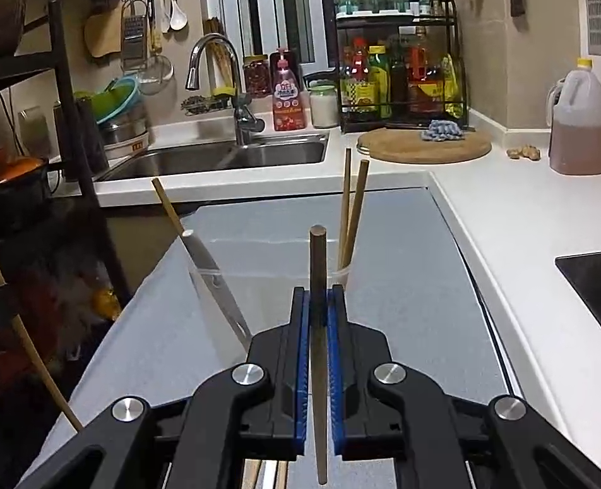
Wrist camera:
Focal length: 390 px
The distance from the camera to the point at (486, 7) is 77.1 cm.
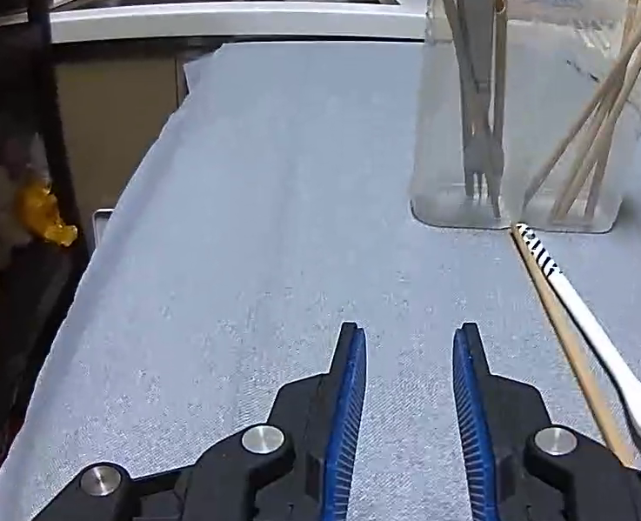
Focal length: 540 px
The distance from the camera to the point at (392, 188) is 36.8 cm.
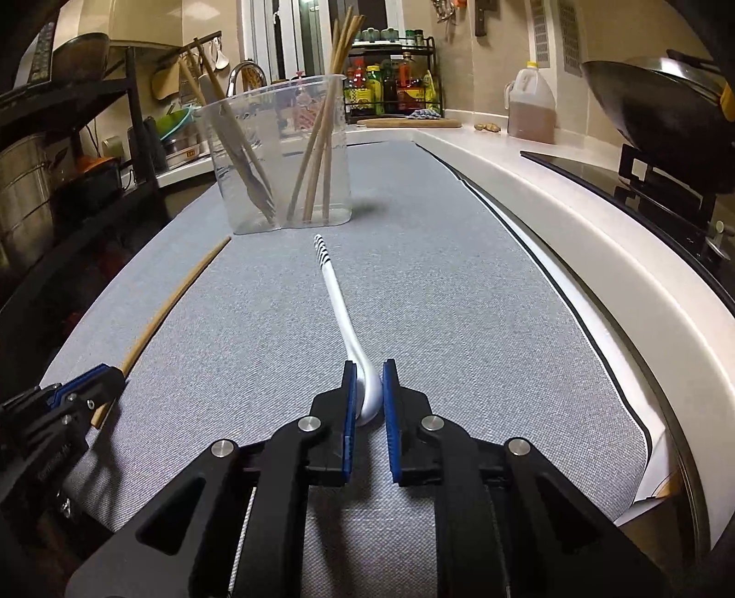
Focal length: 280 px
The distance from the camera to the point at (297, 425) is 7.6 cm.
